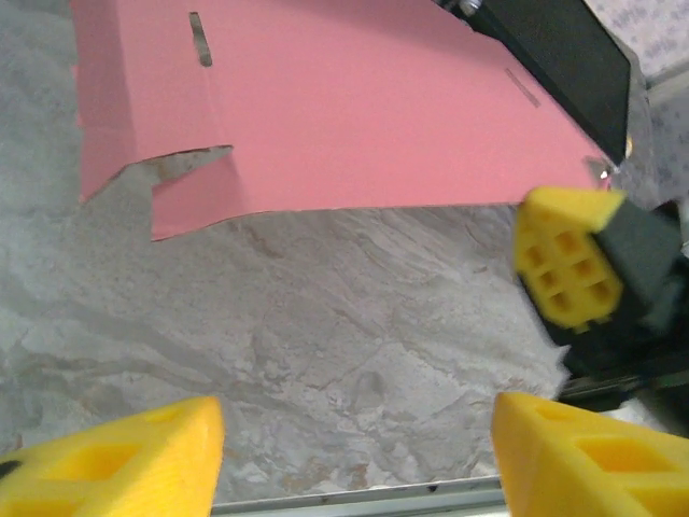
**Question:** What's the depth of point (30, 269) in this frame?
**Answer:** From the viewpoint of this photo, point (30, 269) is 0.232 m away.

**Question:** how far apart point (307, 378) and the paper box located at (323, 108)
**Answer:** Between point (307, 378) and the paper box located at (323, 108), the distance is 0.203 m.

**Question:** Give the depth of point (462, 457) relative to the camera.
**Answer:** Along the camera's viewing axis, point (462, 457) is 0.375 m out.

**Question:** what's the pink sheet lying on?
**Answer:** a grey marbled surface

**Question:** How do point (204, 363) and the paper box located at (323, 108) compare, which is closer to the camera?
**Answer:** Checking point (204, 363) against the paper box located at (323, 108), the one with less depth is the paper box located at (323, 108).

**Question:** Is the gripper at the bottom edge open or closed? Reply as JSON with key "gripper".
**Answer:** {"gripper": "open"}

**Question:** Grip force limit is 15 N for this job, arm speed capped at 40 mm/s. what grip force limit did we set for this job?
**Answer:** 15 N

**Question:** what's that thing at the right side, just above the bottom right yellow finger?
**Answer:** It's a black device with a yellow ridged tip, which looks like part of another gripper.

